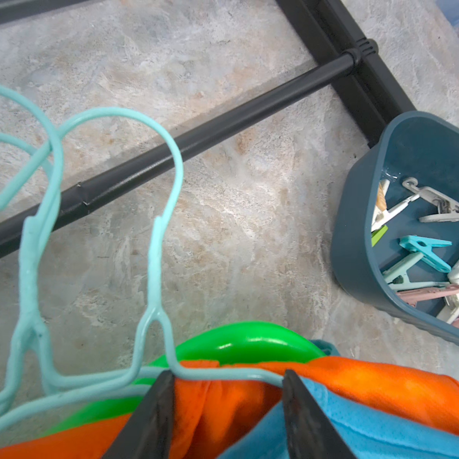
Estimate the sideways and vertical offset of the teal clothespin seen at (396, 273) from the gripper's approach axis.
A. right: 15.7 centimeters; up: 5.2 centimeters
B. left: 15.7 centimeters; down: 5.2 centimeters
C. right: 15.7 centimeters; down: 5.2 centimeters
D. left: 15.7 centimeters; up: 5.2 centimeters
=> C. right: 15.7 centimeters; down: 5.2 centimeters
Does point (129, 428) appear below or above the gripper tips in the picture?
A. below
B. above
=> A. below
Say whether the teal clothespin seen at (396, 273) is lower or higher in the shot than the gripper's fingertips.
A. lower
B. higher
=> B. higher
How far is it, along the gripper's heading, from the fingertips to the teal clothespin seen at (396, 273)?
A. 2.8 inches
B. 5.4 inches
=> B. 5.4 inches
